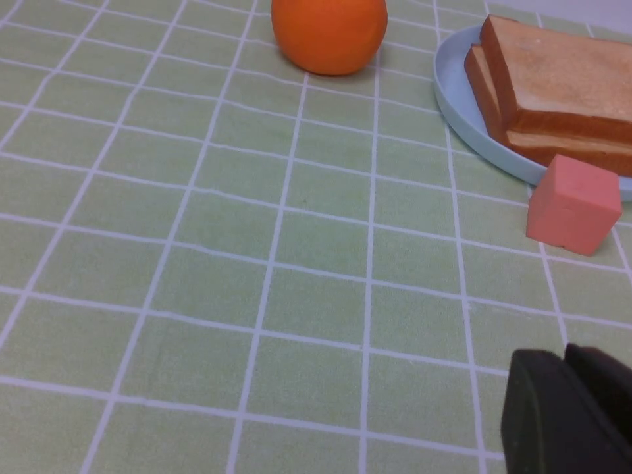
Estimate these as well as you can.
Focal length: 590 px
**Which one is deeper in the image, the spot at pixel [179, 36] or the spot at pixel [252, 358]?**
the spot at pixel [179, 36]

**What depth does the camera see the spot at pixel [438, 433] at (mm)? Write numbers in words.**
two hundred thirty-four millimetres

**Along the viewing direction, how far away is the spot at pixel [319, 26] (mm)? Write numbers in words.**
three hundred sixty-seven millimetres

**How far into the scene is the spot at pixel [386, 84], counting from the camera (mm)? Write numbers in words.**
four hundred five millimetres

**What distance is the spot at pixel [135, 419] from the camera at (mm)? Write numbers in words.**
two hundred seventeen millimetres

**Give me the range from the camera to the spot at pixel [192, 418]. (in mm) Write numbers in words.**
two hundred twenty millimetres

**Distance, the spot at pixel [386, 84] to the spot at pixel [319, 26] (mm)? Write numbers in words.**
sixty-five millimetres

